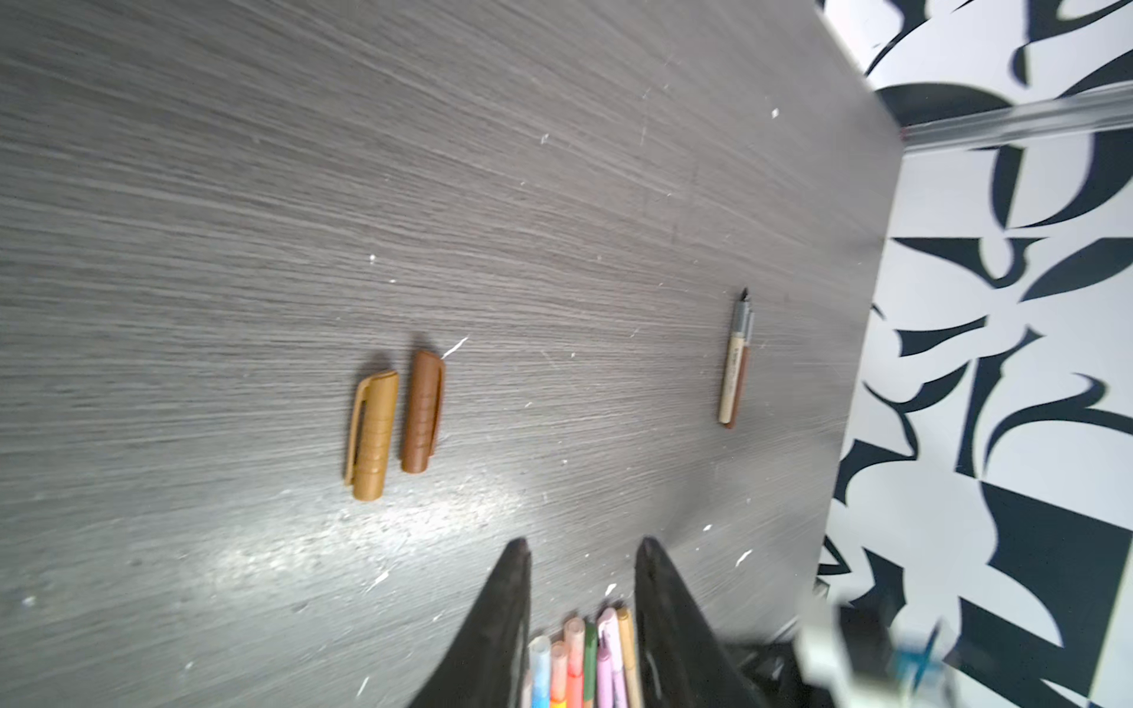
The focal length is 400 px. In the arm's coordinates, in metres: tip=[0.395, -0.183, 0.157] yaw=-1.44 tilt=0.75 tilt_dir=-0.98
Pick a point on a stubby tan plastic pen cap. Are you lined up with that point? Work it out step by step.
Stubby tan plastic pen cap: pixel (367, 448)
Going straight down, the gripper lands at: (405, 416)
Error right in the image ≈ -0.018 m
Error up in the image ≈ -0.010 m
Image right, in the arm's axes = (cos(yaw), sin(yaw)) = (cos(-1.44), sin(-1.44)) = (0.130, -0.991)
Image up, in the arm's axes = (-sin(yaw), cos(yaw)) = (0.991, 0.130)
Move = error right × image right + error up × image up = -0.018 × (0.130, -0.991) + (-0.010) × (0.991, 0.130) = (-0.012, 0.017) m
Goal = tip + move = (0.395, -0.183) + (-0.012, 0.017) = (0.383, -0.166) m
Distance to move = √((-0.012)² + 0.017²) = 0.021 m
Lined up (within 0.02 m)? 0.021 ≥ 0.02, so no
